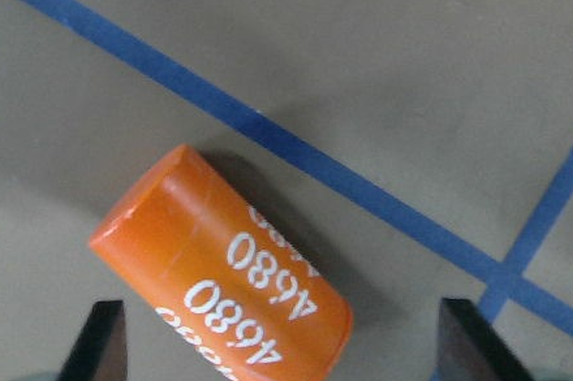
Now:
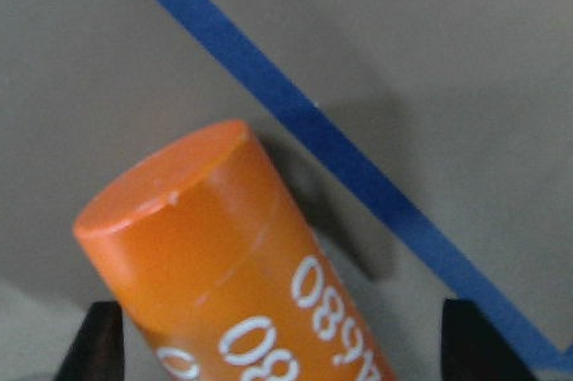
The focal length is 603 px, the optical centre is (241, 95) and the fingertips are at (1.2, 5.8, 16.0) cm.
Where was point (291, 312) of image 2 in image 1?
[229, 273]
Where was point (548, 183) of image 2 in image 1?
[454, 132]
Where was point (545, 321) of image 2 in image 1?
[479, 239]
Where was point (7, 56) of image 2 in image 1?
[33, 124]
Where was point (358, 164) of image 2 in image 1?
[300, 148]
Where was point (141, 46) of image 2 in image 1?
[122, 97]
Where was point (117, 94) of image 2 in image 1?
[113, 134]
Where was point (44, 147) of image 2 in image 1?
[70, 184]
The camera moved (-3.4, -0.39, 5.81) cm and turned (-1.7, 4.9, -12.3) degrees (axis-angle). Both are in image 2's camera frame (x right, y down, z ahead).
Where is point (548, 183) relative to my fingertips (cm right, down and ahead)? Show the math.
Match in image 1: (454, 132)
Lens distortion: small
With the camera's turn undone = (454, 132) rotated by (1.7, -4.9, 12.3) degrees = (387, 151)
Parallax in x = 387 - 548 = -161 px
Pixels from centre = 387 - 241 = 146 px
Depth = (focal length · move right - pixels from centre · move ahead) / parallax = (603 · (-3.4) - 146 · 5.81) / (-161) = (-2050.2 - 848.26) / (-161) = -2898.46 / (-161) = 18.0 cm
Right of the camera = (x - centre x) · depth / focal length = (548 - 241) · 18.0 / 603 = 9.2 cm
Down from the camera = (y - centre y) · depth / focal length = (183 - 95) · 18.0 / 603 = 2.6 cm
Offset = (right, down, depth) - fingertips = (9.2, 2.6, 18.0) - (1.2, 5.8, 16.0) = (8.0, -3.2, 2.0) cm
If I closed now, would that point be between the fingertips? no
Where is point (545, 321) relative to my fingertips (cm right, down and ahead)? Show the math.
Match in image 1: (479, 239)
Lens distortion: small
With the camera's turn undone = (479, 239) rotated by (1.7, -4.9, 12.3) degrees = (387, 257)
Parallax in x = 387 - 545 = -158 px
Pixels from centre = 387 - 241 = 146 px
Depth = (focal length · move right - pixels from centre · move ahead) / parallax = (603 · (-3.4) - 146 · 5.81) / (-158) = (-2050.2 - 848.26) / (-158) = -2898.46 / (-158) = 18.3 cm
Right of the camera = (x - centre x) · depth / focal length = (545 - 241) · 18.3 / 603 = 9.2 cm
Down from the camera = (y - centre y) · depth / focal length = (321 - 95) · 18.3 / 603 = 6.9 cm
Offset = (right, down, depth) - fingertips = (9.2, 6.9, 18.3) - (1.2, 5.8, 16.0) = (8.0, 1.1, 2.3) cm
If I closed now, would that point be between the fingertips? no
